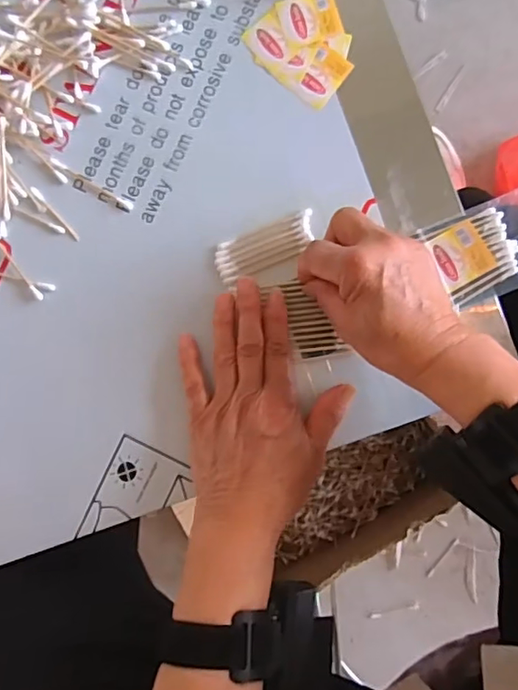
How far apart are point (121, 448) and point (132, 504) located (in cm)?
4.1

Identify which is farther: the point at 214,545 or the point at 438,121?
the point at 438,121

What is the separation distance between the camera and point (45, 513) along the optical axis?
0.421 m

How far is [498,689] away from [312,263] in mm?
261

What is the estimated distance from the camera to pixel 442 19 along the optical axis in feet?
2.689

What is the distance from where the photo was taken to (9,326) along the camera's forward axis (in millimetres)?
419

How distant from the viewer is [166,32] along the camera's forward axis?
403mm

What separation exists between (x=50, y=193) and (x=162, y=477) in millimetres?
226

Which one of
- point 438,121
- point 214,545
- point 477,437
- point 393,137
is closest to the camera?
point 477,437

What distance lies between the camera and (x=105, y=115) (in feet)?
1.344

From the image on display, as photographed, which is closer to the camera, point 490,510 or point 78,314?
point 490,510

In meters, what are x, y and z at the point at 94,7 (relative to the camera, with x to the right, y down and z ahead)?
(-0.120, -0.248, 0.397)

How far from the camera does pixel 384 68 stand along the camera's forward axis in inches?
15.20

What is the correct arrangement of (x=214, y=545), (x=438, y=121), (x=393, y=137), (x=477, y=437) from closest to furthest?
(x=477, y=437)
(x=214, y=545)
(x=393, y=137)
(x=438, y=121)

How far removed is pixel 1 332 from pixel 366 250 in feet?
0.916

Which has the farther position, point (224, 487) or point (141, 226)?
point (141, 226)

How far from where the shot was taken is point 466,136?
31.74 inches

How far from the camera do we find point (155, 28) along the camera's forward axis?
0.404 metres

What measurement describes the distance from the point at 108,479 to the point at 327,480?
428 millimetres

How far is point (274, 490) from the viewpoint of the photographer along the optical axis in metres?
0.355

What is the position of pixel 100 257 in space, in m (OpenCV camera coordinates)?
(-0.117, -0.065, 0.411)

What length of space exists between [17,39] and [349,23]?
0.245 metres

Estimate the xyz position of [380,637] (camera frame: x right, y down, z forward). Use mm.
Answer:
(184, 436, 824)
